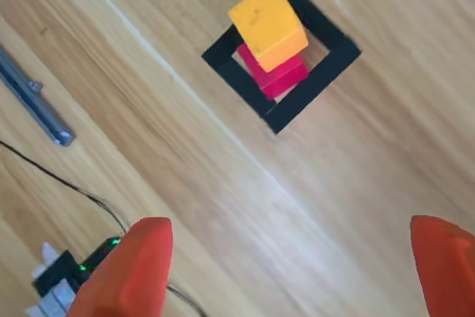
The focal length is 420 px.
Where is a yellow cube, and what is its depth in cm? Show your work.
Position in the image: (267, 23)
Endpoints: (245, 42), (293, 11)
Span in the image = sqrt((293 - 245)^2 + (42 - 11)^2) = 57 px
True span: about 3.9 cm
Distance = focal length * true span / span in the image = 420 * 3.9 / 57 = 28.7 cm
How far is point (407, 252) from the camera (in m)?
0.355
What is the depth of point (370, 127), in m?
0.356
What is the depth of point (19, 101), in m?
0.401
